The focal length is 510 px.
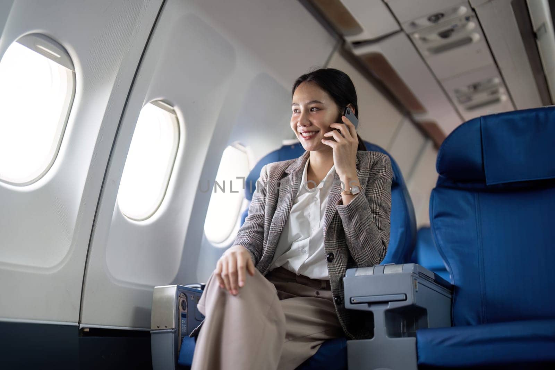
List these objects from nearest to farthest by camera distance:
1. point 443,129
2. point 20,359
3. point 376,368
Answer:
point 376,368 < point 20,359 < point 443,129

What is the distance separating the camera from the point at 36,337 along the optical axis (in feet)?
7.34

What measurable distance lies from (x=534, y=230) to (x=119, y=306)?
210 centimetres

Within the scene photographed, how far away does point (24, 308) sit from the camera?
7.29 feet

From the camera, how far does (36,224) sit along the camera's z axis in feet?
7.84

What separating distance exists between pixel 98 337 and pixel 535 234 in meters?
2.14

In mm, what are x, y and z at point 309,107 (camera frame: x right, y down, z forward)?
(145, -354, 2305)

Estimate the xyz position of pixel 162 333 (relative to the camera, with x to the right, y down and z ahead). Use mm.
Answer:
(-556, 719, 2447)

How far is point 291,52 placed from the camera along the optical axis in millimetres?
3777

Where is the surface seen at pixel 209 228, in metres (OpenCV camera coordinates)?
(-0.52, 0.33, 3.84)

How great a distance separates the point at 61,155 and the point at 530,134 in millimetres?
2248

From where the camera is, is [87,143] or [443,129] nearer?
[87,143]

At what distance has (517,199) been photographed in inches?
90.0

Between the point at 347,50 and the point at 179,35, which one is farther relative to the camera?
the point at 347,50

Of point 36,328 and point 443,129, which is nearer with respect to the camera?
point 36,328

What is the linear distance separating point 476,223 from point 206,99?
1.85 metres

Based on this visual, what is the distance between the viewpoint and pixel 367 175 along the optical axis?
85.6 inches

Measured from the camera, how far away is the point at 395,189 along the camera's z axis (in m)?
2.67

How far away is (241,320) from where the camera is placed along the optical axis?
154cm

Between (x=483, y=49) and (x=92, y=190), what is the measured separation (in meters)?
3.43

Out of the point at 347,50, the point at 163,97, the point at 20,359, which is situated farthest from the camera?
the point at 347,50

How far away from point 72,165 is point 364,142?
1540mm

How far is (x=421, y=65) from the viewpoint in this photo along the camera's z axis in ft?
15.2
